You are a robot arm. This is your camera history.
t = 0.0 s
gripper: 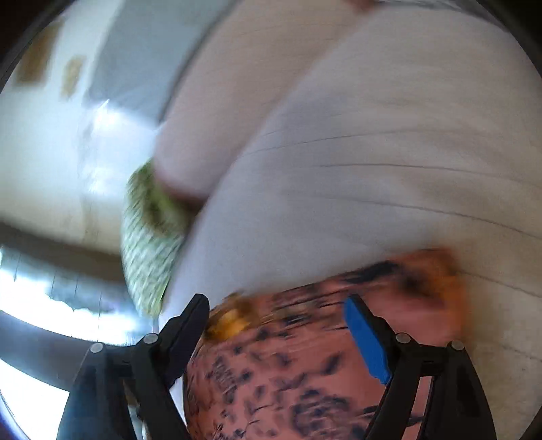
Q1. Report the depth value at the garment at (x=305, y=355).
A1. 14.2 cm.

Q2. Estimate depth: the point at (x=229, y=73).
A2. 30.8 cm.

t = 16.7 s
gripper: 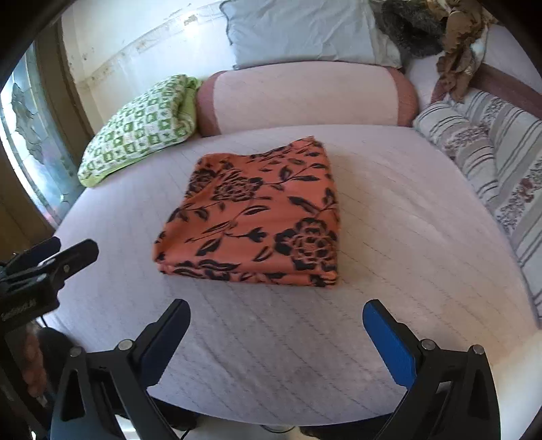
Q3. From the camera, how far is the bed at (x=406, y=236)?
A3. 26.5 cm.

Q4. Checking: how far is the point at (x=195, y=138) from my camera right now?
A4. 65.2 cm.

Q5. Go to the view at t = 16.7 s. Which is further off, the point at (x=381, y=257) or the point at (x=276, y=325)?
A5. The point at (x=381, y=257).

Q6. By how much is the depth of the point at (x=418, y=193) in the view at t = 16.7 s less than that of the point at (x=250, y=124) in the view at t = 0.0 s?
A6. 5.4 cm.

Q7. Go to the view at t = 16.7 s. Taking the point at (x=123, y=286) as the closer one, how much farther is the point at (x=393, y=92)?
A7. 26.5 cm.

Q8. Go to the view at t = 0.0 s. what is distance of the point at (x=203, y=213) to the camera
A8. 51.6 cm.

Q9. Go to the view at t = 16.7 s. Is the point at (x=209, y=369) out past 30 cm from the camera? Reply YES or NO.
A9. NO.

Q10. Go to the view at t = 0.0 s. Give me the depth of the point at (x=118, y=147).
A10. 59.4 cm.

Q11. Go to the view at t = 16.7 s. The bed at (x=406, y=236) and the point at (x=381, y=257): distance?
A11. 6.4 cm.

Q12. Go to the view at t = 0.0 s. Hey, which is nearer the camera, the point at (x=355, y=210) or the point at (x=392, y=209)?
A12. The point at (x=392, y=209).

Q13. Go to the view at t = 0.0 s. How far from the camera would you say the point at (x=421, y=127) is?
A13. 12.1 cm.

